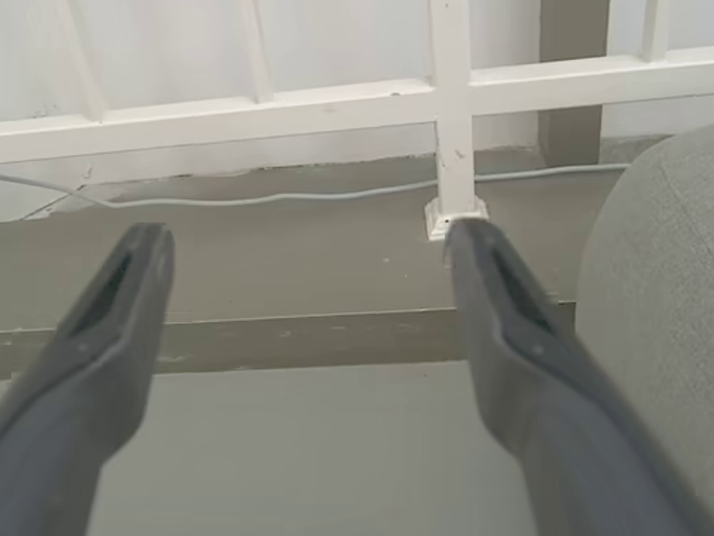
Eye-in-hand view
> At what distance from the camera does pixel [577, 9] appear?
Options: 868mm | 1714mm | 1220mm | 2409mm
868mm
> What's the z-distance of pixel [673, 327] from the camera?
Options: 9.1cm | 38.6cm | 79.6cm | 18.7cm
38.6cm
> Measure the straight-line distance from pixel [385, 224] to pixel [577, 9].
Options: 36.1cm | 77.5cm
36.1cm
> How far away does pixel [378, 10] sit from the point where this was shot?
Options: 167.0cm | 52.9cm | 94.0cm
94.0cm
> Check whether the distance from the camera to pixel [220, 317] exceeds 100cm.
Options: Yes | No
No
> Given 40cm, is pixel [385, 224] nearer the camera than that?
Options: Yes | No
No
